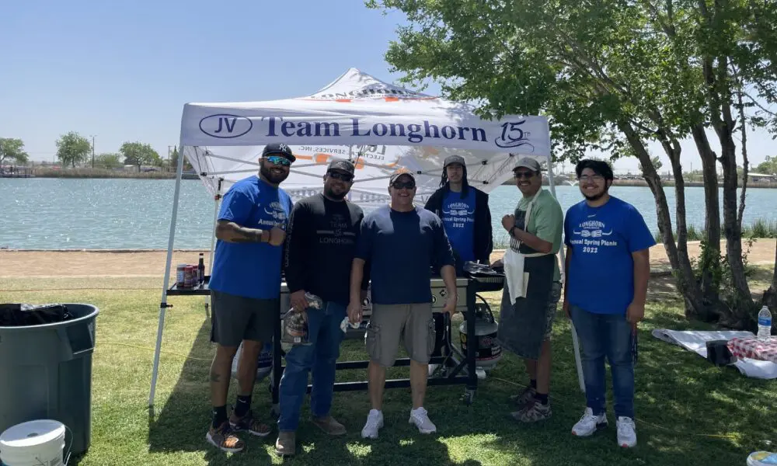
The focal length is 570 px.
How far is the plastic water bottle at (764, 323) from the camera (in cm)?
581.6
